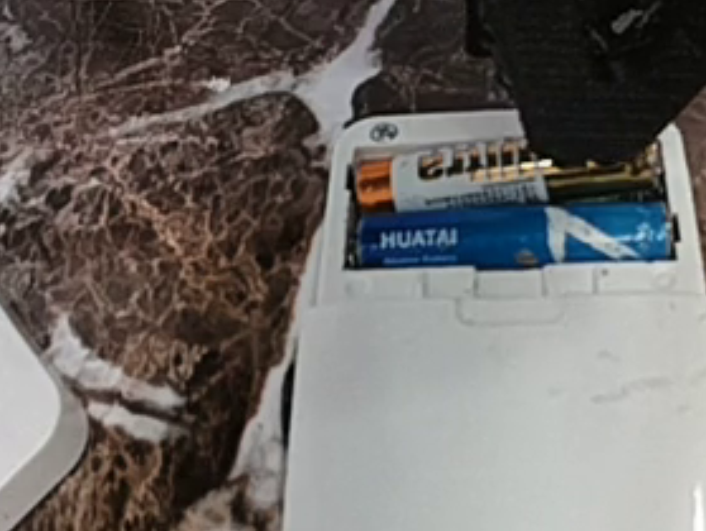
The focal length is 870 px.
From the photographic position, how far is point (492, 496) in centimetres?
9.4

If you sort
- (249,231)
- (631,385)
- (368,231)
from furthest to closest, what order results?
(249,231), (368,231), (631,385)

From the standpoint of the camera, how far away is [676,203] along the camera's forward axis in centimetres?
11.4

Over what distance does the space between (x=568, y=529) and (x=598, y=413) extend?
1.5 cm

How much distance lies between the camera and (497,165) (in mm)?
121

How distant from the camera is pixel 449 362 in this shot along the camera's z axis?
0.341ft

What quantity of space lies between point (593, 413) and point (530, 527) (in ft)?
0.051

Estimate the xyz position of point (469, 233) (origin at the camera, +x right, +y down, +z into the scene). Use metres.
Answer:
(0.016, -0.004, 0.117)

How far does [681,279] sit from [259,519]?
6.5cm

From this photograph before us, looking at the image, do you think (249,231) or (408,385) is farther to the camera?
(249,231)

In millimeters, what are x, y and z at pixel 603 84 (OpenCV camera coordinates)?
(28, -21, 96)

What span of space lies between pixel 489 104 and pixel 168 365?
6.9cm

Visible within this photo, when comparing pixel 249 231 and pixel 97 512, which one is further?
pixel 249 231

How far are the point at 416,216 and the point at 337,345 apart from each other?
2.3 cm

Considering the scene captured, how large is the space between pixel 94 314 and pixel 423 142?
60mm

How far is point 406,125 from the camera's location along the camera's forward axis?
0.426 ft

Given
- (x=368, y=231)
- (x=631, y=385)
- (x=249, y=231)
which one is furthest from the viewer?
(x=249, y=231)

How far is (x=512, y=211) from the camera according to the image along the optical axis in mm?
118

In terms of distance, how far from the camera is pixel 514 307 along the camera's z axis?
107 millimetres

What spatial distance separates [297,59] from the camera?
163 millimetres

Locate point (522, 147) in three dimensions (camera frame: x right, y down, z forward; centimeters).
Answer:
(2.4, -1.7, 12.2)

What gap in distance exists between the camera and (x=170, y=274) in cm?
14.1
